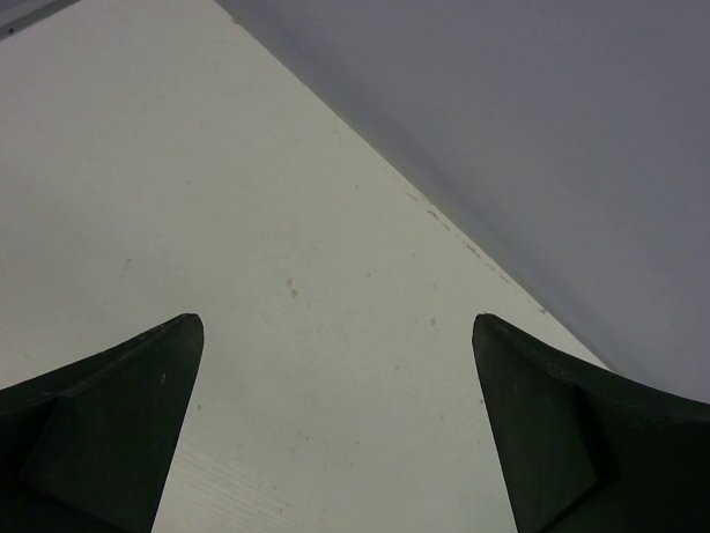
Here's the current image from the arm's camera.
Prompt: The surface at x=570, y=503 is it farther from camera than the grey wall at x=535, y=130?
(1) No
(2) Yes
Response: (1)

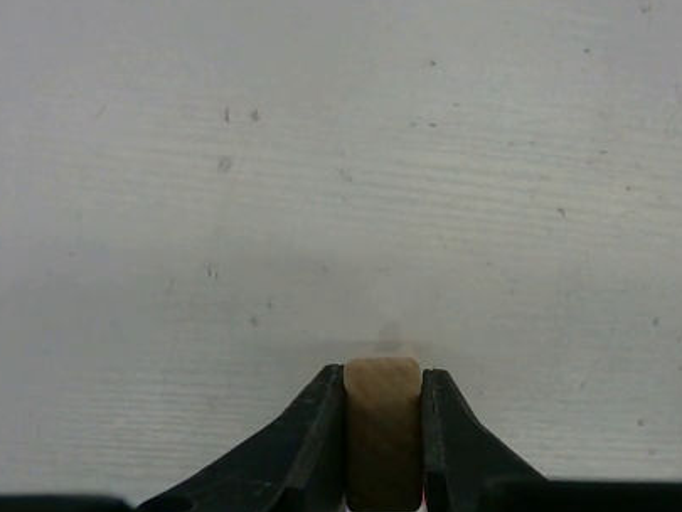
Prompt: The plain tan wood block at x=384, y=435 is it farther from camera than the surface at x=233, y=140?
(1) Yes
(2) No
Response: (2)

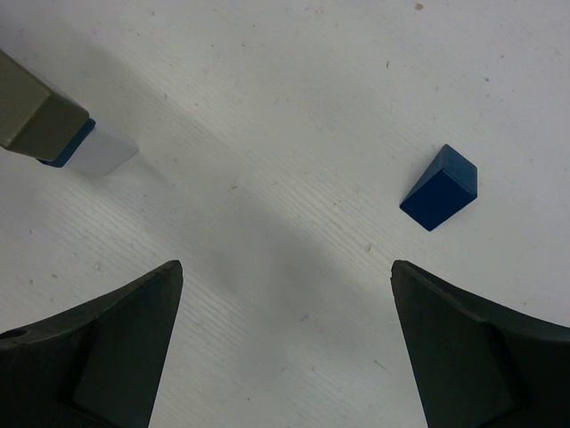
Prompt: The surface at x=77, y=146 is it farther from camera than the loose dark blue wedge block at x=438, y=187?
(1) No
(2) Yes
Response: (1)

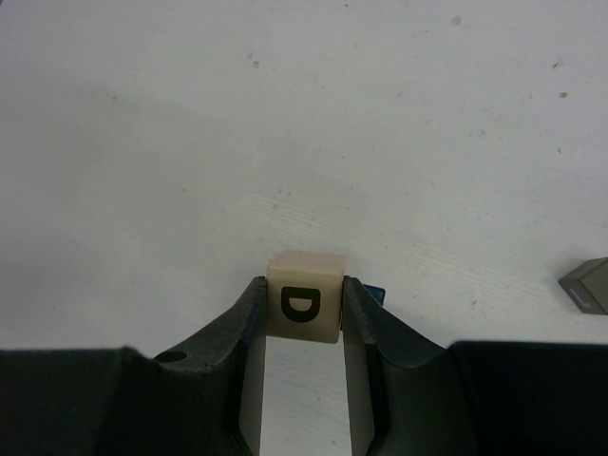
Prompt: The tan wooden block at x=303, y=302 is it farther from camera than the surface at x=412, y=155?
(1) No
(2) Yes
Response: (1)

